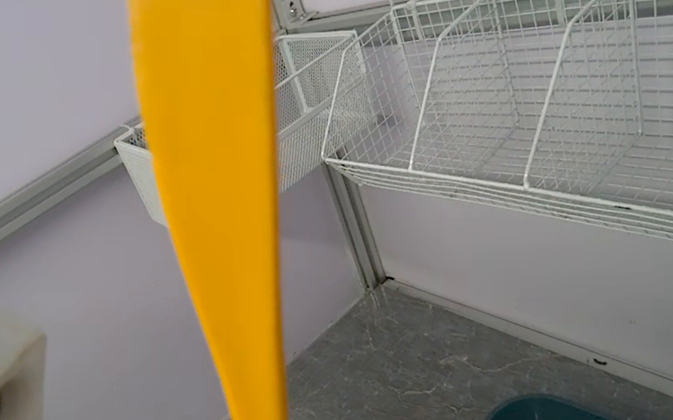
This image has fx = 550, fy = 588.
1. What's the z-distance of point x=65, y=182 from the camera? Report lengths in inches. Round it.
24in
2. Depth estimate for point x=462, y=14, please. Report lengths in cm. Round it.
52cm
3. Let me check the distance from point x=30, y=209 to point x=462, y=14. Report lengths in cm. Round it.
47cm
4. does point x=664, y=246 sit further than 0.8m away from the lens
no
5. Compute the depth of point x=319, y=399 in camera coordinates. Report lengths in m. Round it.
0.73m
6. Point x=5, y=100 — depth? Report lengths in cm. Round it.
57cm
